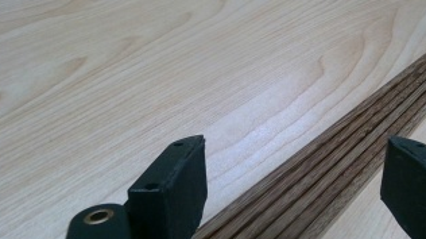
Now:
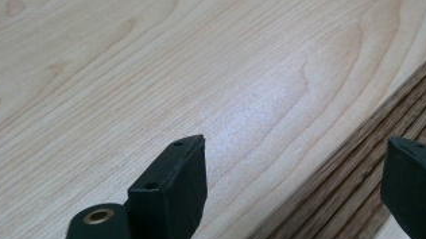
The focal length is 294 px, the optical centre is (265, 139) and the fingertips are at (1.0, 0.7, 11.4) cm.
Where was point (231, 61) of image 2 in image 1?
[265, 49]
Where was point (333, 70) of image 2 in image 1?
[343, 63]
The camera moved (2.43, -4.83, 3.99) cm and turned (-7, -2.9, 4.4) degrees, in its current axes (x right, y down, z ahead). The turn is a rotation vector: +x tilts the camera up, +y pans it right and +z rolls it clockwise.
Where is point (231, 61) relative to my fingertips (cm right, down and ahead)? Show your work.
In image 1: (265, 49)
Lens distortion: small
Without the rotation = (265, 49) rotated by (7, 2.9, -4.4) degrees = (272, 8)
Shift in y = 8 - 61 = -53 px
Pixels from centre = 8 - 139 = -131 px
Depth = (focal length * move down - pixels from centre * move ahead) / shift = (294 * (-4.83) - (-131) * 3.99) / (-53) = (-1420.02 - (-522.69)) / (-53) = -897.33 / (-53) = 16.9 cm
Right of the camera = (x - centre x) * depth / focal length = (231 - 265) * 16.9 / 294 = -2.0 cm
Down from the camera = (y - centre y) * depth / focal length = (61 - 139) * 16.9 / 294 = -4.5 cm
Offset = (right, down, depth) - fingertips = (-2.0, -4.5, 16.9) - (1.0, 0.7, 11.4) = (-3.0, -5.2, 5.5) cm
Between the fingers? no
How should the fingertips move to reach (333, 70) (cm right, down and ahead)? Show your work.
In image 1: (343, 63)
Lens distortion: small
Without the rotation = (343, 63) rotated by (7, 2.9, -4.4) degrees = (355, 15)
Shift in y = 15 - 70 = -55 px
Pixels from centre = 15 - 139 = -124 px
Depth = (focal length * move down - pixels from centre * move ahead) / shift = (294 * (-4.83) - (-124) * 3.99) / (-55) = (-1420.02 - (-494.76)) / (-55) = -925.26 / (-55) = 16.8 cm
Right of the camera = (x - centre x) * depth / focal length = (333 - 265) * 16.8 / 294 = 3.9 cm
Down from the camera = (y - centre y) * depth / focal length = (70 - 139) * 16.8 / 294 = -3.9 cm
Offset = (right, down, depth) - fingertips = (3.9, -3.9, 16.8) - (1.0, 0.7, 11.4) = (2.9, -4.6, 5.4) cm
Between the fingers? no
